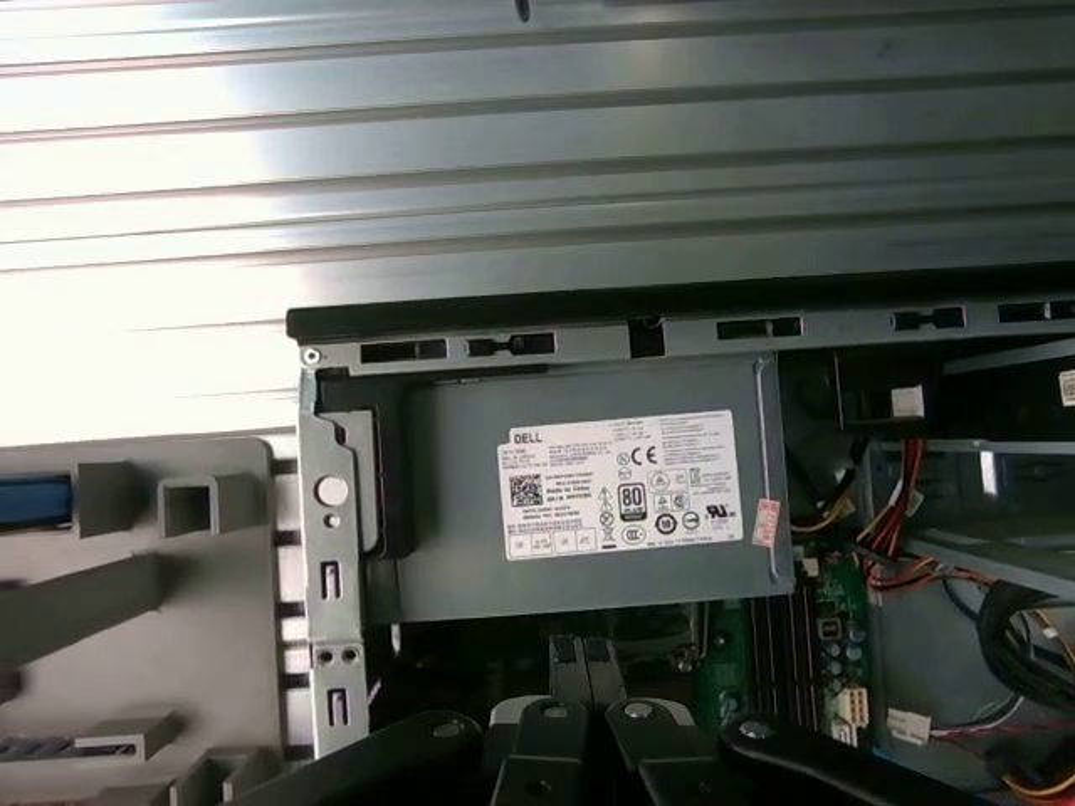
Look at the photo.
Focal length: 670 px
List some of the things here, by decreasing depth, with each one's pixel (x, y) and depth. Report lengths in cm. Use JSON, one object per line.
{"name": "green circuit board", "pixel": [837, 618], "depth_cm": 34.9}
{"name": "black cable bundle", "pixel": [1005, 655], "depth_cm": 32.2}
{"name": "blue plastic part", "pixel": [39, 501], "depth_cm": 31.0}
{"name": "gray power supply unit", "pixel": [474, 474], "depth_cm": 21.5}

